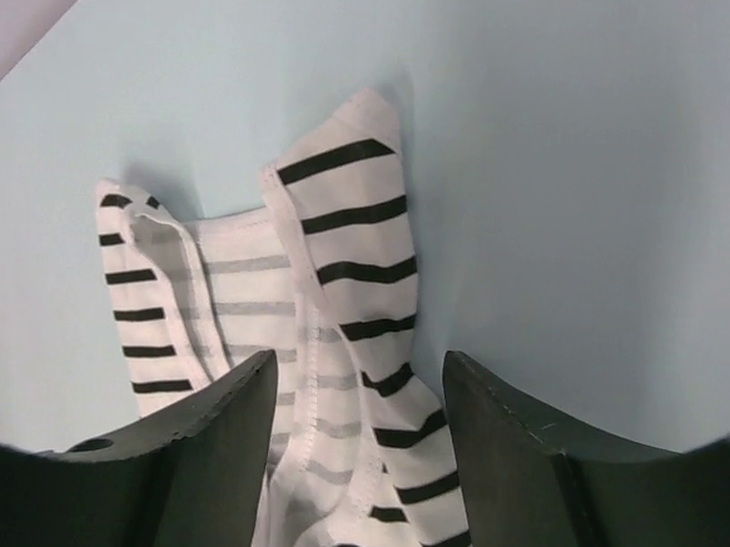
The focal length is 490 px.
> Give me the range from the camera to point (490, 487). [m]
That's 0.092 m.
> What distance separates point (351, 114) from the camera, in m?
The depth is 0.145 m.
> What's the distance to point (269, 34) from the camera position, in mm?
184 mm.
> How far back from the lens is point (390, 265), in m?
About 0.150 m from the camera.
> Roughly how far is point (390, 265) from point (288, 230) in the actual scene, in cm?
Somewhere around 3.5 cm.
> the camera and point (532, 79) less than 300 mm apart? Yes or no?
yes
